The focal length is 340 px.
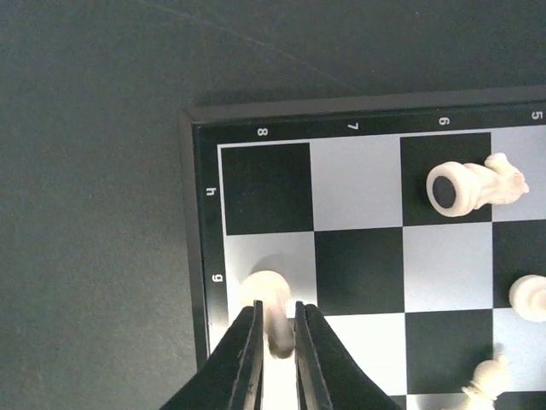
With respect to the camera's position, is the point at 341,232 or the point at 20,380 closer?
the point at 341,232

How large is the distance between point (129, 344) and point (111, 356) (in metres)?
0.010

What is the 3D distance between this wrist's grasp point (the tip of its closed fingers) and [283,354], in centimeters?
0.9

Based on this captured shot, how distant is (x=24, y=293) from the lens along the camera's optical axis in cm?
14.3

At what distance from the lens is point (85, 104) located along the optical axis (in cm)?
13.6

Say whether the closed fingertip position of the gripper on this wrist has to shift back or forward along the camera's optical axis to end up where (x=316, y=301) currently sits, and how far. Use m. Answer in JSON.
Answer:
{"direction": "forward", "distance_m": 0.026}

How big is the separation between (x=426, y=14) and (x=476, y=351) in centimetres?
12.8

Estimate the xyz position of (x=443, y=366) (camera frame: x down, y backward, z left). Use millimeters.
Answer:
(59, -122, -64)

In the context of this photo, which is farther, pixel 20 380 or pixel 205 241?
pixel 20 380

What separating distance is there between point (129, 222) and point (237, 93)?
6.9cm

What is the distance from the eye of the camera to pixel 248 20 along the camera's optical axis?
130 mm

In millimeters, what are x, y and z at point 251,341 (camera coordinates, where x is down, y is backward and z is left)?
(28, -69, 4)

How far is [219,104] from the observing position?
0.437 ft

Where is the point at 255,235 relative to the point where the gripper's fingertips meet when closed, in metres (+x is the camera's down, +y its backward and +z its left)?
(-0.023, -0.025, 0.008)

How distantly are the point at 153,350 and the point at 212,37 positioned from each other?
13.2 cm

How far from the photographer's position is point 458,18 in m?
0.127

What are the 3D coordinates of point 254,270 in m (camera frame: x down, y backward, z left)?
(0.023, -0.122, 0.005)

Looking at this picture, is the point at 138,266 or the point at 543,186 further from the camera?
the point at 138,266

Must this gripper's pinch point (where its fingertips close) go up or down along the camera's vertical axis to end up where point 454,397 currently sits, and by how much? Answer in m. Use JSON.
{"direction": "down", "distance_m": 0.038}

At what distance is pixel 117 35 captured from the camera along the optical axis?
0.133 meters

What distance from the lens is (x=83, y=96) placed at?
0.444 feet

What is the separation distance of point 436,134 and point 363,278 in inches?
2.23

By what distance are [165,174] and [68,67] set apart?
0.193 ft

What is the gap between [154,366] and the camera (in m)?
0.143

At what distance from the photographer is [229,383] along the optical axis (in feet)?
0.179
